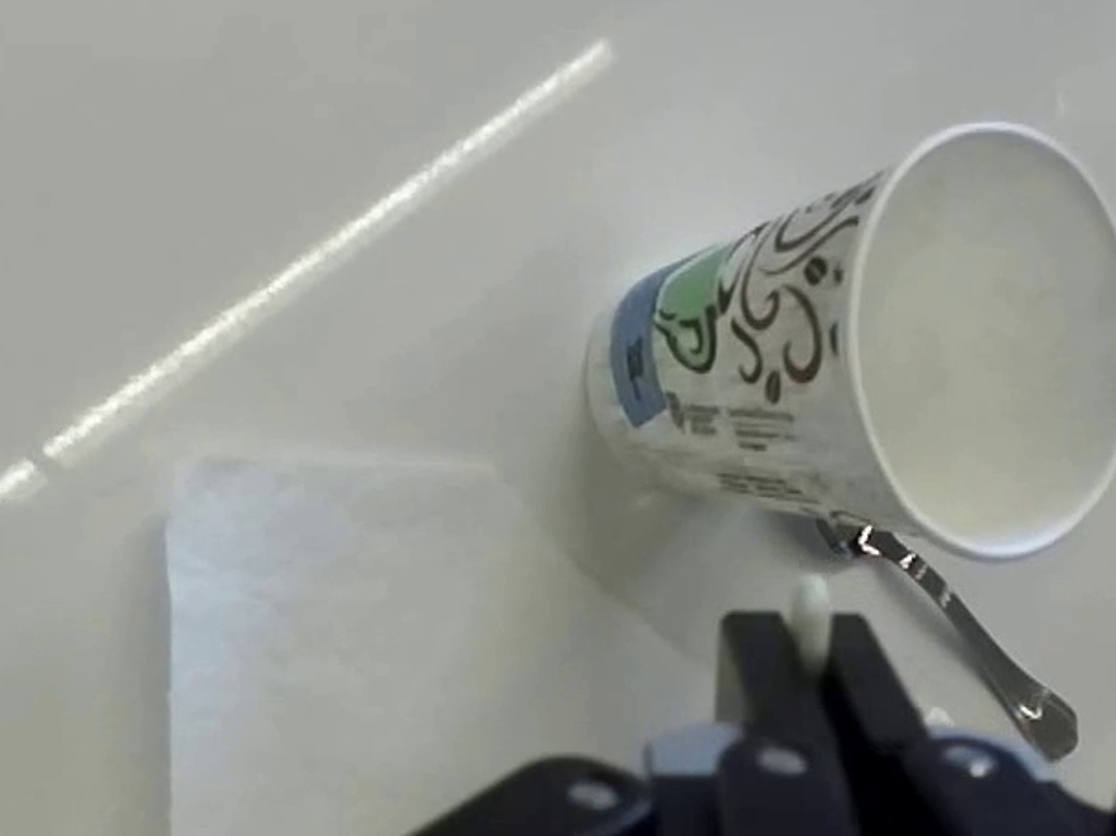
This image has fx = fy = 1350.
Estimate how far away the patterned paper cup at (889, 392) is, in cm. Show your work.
Actual size ≈ 7.9 cm
Edges: (801, 209), (967, 554)
Size in the image = √((967 − 801)² + (554 − 209)²) = 383 px
Distance = focal length × actual size / size in the image = 1350 × 7.9 / 383 = 27.8 cm
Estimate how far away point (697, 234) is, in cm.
37.0
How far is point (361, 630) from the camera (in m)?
0.325
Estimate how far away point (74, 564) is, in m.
0.291
